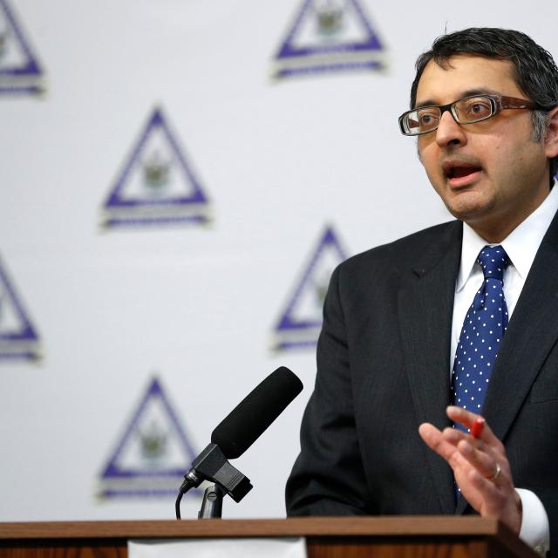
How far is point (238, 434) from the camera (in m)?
4.103
